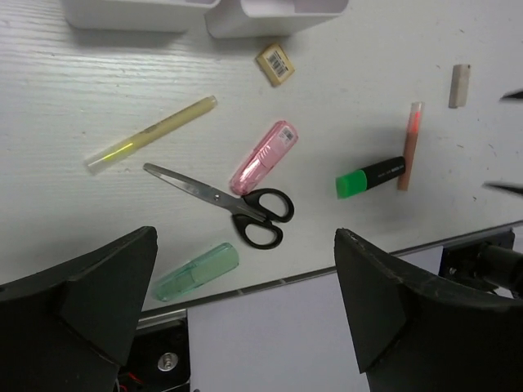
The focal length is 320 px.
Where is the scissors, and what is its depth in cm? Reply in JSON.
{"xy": [246, 208], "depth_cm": 32.1}
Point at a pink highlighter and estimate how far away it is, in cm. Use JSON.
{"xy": [280, 139], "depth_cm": 31.5}
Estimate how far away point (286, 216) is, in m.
0.345
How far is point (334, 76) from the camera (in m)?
0.343
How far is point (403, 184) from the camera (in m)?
0.420
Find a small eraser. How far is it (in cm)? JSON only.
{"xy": [273, 60], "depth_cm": 29.5}
